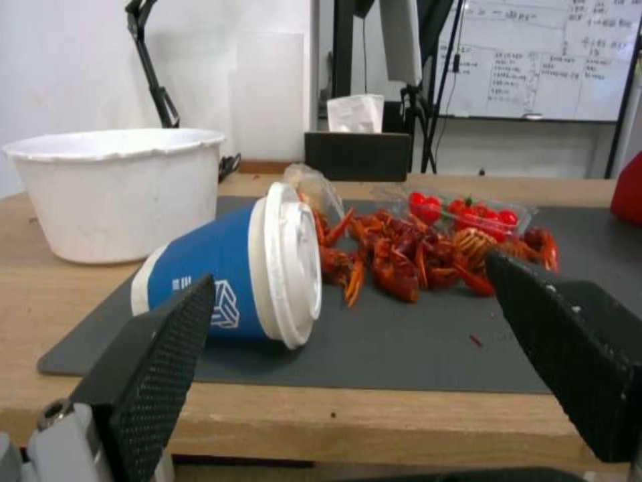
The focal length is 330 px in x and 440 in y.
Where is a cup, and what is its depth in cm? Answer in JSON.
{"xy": [227, 280], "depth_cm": 20.4}
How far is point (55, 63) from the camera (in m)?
0.74
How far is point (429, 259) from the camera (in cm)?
32.4
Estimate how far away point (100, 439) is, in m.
0.07
